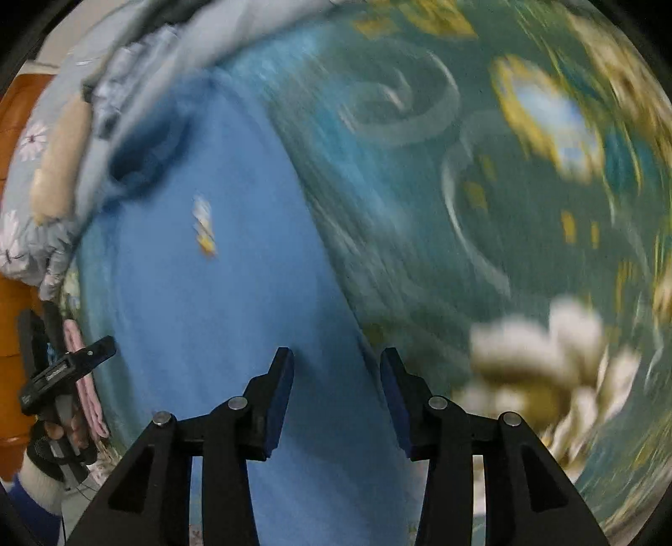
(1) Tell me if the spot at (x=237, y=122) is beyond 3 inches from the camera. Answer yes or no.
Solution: Yes
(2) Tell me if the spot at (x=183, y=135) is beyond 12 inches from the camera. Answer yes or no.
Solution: No
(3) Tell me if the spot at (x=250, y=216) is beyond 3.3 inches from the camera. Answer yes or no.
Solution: Yes
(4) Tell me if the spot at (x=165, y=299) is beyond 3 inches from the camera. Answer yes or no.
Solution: Yes
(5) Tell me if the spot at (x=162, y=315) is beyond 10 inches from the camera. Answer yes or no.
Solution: No
